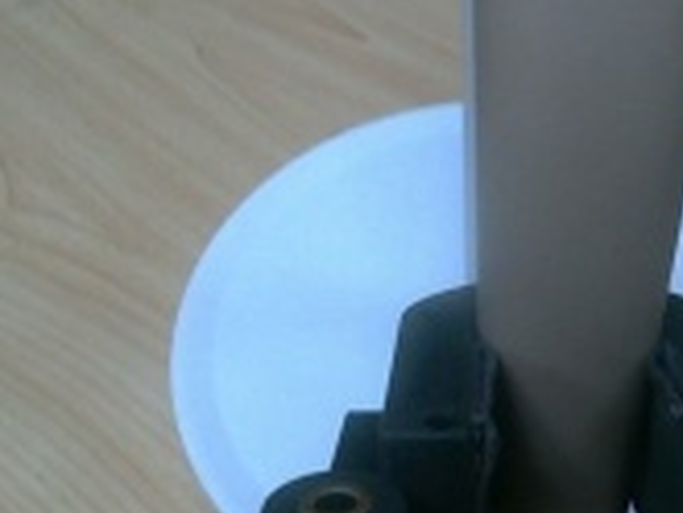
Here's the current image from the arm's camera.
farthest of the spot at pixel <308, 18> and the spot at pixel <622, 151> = the spot at pixel <308, 18>
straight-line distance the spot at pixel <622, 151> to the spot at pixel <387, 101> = 31.3 cm
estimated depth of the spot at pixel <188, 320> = 29.9 cm
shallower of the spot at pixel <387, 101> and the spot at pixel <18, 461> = the spot at pixel <18, 461>
